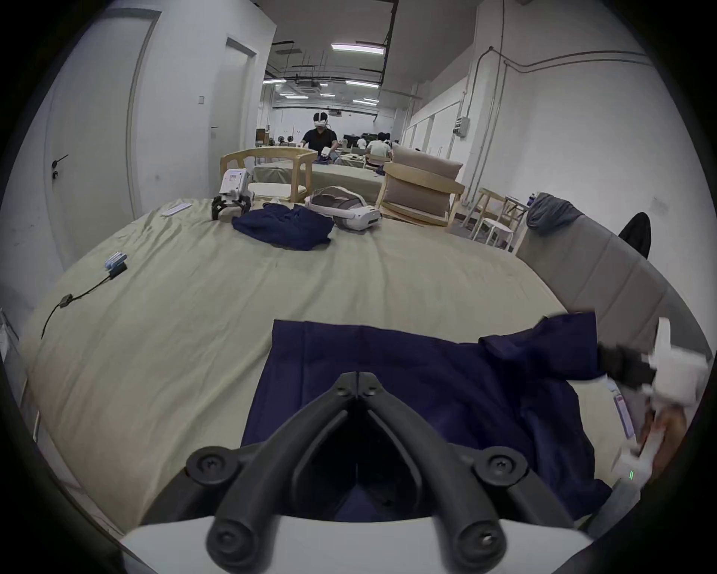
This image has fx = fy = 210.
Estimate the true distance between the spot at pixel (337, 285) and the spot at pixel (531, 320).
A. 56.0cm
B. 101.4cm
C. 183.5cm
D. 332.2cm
A

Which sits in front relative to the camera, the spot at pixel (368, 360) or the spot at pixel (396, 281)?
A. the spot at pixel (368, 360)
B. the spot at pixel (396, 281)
A

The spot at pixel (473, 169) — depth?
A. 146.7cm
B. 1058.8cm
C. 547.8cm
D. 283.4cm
D

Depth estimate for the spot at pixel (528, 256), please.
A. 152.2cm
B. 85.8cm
B

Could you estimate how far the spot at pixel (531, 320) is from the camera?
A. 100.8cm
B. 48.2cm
B

